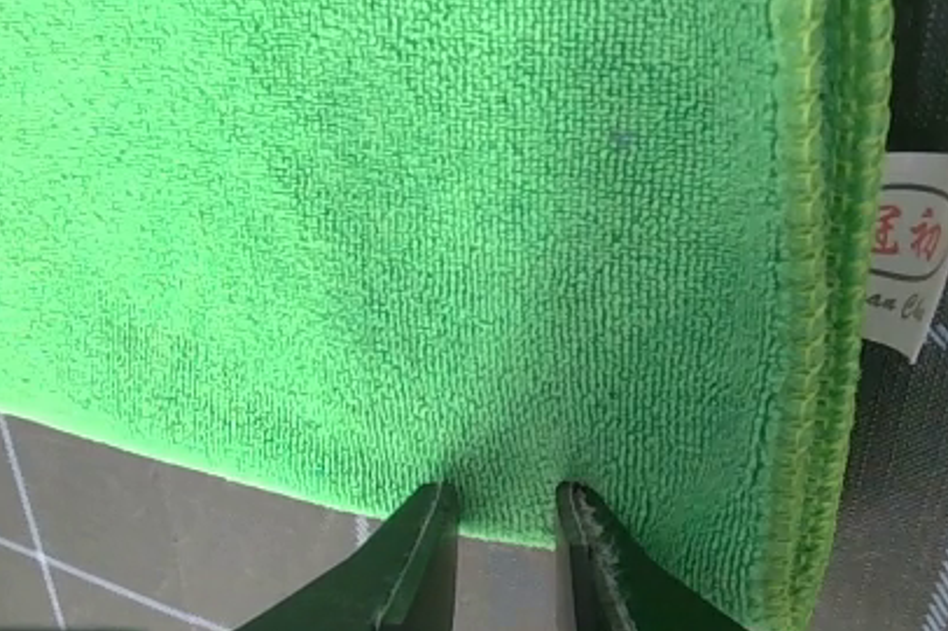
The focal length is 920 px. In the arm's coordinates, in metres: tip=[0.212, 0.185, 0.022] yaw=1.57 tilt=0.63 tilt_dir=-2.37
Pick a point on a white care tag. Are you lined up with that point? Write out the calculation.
White care tag: pixel (928, 190)
Spot straight below the gripper: (502, 511)
Gap right in the image ≈ 0.054 m
Gap up in the image ≈ 0.055 m
Image right, in the arm's axes = (cos(yaw), sin(yaw)) = (cos(1.57), sin(1.57)) = (0.001, 1.000)
Image up, in the arm's axes = (-sin(yaw), cos(yaw)) = (-1.000, 0.001)
Move = gap right · image right + gap up · image up = 0.054 · (0.001, 1.000) + 0.055 · (-1.000, 0.001) = (-0.055, 0.054) m
Target = tip + move = (0.212, 0.185) + (-0.055, 0.054) = (0.157, 0.239) m
Length of the move = √((-0.055)² + 0.054²) = 0.077 m
Lined up (within 0.02 m)? 0.077 ≥ 0.02, so no
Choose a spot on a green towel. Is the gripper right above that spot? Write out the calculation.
Green towel: pixel (342, 174)
Spot straight below the gripper: (502, 511)
Gap right in the image ≈ -0.022 m
Gap up in the image ≈ 0.053 m
Image right, in the arm's axes = (cos(yaw), sin(yaw)) = (cos(1.57), sin(1.57)) = (0.001, 1.000)
Image up, in the arm's axes = (-sin(yaw), cos(yaw)) = (-1.000, 0.001)
Move = gap right · image right + gap up · image up = -0.022 · (0.001, 1.000) + 0.053 · (-1.000, 0.001) = (-0.053, -0.022) m
Target = tip + move = (0.212, 0.185) + (-0.053, -0.022) = (0.159, 0.163) m
Length of the move = √((-0.053)² + (-0.022)²) = 0.057 m
Lined up (within 0.02 m)? 0.057 ≥ 0.02, so no
